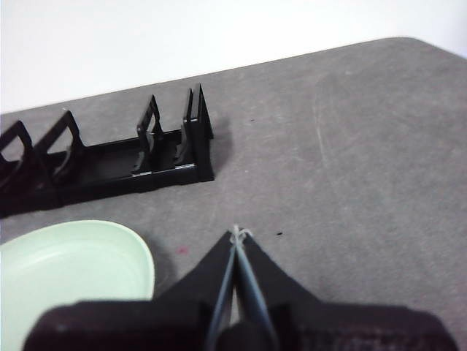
> teleop check: sideways distance from claw to the pale green plate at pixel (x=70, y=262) in centimeters? Reply in plain English.
About 15.7 centimetres to the left.
> Give me the range from the camera to the black plate rack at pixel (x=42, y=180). (Unit: centimeters) Reply in plain English.
Approximately 38.1 centimetres.
> Would moving the gripper 6 centimetres in its pointing direction leave it still before the pale green plate? True or false?
True.
> Should the end effector go left or right so it's aligned with the black plate rack? Reply in plain English.
From what I can see, left.
